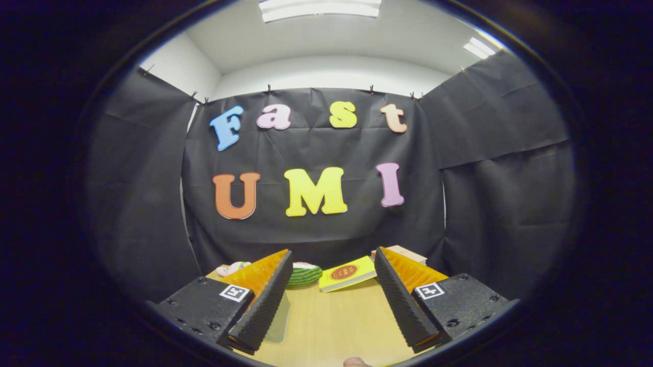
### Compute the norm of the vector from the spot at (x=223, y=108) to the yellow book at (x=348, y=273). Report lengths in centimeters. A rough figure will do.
My estimate is 152 centimeters.

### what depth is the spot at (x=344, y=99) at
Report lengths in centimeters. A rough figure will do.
Maybe 106 centimeters.

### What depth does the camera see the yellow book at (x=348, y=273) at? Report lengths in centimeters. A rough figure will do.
56 centimeters or so.

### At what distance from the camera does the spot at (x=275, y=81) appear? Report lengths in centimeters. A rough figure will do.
The spot at (x=275, y=81) sits about 107 centimeters away.

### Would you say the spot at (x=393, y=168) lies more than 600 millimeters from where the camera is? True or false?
True.

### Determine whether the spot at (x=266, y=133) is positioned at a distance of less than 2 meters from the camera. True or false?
True.

